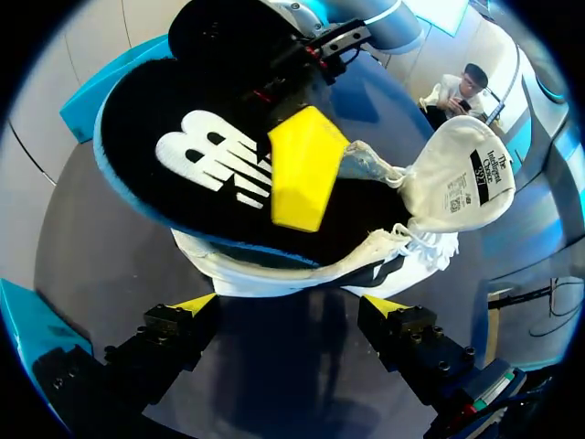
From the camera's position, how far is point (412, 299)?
7.40 inches

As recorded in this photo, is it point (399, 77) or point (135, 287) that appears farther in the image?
point (399, 77)

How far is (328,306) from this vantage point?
18.0 cm

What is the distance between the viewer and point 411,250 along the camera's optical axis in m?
0.121

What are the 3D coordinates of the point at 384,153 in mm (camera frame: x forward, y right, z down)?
(276, 153, -116)

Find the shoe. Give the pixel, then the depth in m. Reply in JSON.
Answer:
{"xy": [302, 273], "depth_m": 0.102}

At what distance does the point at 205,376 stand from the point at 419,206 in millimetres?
251

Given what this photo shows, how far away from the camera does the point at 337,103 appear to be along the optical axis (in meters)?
0.319

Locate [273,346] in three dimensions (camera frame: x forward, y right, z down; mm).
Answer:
(160, -17, 118)

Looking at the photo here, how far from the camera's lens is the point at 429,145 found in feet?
0.321

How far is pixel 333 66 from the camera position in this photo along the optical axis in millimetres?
87

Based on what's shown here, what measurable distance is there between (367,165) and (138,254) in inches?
9.83

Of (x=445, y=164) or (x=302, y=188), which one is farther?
(x=445, y=164)

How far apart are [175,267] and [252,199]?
0.562 ft

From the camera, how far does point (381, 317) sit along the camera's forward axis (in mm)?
79

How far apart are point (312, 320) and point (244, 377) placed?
0.092 m

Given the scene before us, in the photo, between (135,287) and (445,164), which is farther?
(135,287)

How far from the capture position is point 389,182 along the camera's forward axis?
11.7 cm
